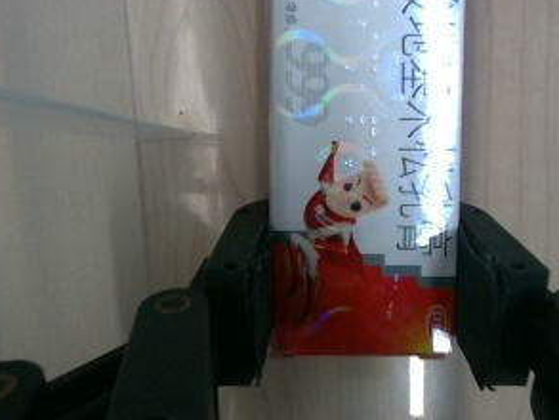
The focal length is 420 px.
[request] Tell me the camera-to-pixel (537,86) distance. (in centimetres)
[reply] 10.7 cm.
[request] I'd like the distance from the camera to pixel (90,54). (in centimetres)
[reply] 11.8 cm.
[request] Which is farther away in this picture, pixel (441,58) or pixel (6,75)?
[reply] Pixel (6,75).
